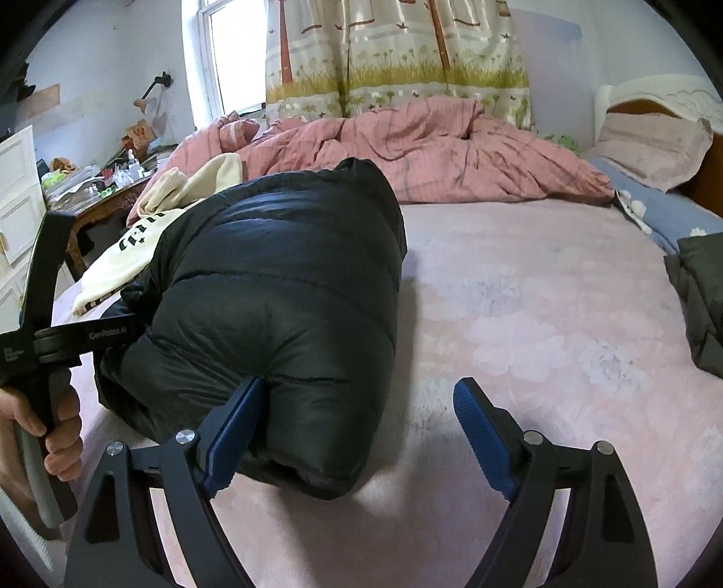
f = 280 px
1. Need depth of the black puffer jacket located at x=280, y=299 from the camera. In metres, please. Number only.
0.115
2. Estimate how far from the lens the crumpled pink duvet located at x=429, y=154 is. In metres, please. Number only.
0.505
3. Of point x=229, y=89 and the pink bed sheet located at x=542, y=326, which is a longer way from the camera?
point x=229, y=89
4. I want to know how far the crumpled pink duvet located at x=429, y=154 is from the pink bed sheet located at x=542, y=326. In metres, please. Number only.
0.450
